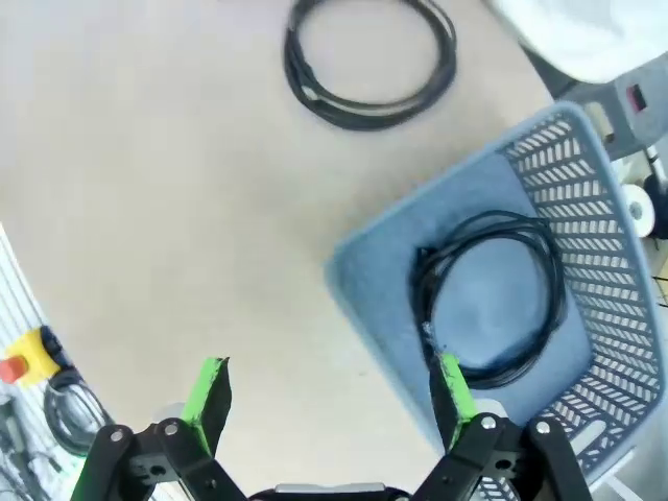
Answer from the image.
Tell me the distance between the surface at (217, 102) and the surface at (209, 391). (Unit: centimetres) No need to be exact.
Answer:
About 29 cm
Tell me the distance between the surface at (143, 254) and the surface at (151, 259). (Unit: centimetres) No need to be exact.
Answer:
About 1 cm
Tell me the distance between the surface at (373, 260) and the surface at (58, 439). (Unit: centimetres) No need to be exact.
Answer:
About 57 cm
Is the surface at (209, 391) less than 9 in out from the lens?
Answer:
Yes
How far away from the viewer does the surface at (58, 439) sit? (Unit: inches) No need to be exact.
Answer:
About 17 in
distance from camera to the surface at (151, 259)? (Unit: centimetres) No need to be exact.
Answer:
About 33 cm
